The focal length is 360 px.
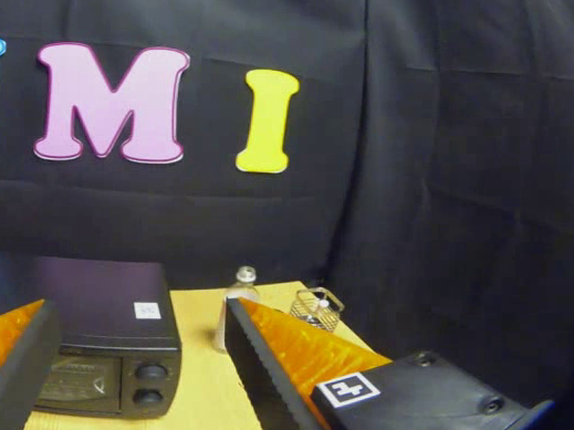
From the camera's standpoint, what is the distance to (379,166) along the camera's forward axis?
1183 millimetres

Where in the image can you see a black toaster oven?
(75, 322)

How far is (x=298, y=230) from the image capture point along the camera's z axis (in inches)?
46.24

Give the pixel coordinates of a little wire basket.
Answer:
[316, 307]

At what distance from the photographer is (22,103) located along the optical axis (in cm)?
63.7

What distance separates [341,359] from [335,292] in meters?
1.237

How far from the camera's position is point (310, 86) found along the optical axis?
1056 mm

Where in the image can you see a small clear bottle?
(239,292)

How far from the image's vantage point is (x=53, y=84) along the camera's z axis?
66.4 centimetres

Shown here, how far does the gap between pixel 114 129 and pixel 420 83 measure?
3.127 ft

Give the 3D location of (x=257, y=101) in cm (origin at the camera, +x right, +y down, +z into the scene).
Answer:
(-7.1, -35.9, 96.8)

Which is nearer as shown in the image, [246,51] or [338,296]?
[246,51]

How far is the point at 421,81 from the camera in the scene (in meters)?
1.060

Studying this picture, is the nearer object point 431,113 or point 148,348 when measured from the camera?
point 148,348

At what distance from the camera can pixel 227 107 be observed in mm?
924

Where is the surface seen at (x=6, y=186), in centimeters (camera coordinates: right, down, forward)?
(-65.9, -6.0, 67.3)

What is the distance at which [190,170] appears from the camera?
916 mm

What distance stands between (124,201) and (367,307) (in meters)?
0.903

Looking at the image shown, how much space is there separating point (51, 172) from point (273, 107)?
0.643 meters

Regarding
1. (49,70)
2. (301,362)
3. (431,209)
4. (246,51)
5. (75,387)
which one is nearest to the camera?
(301,362)
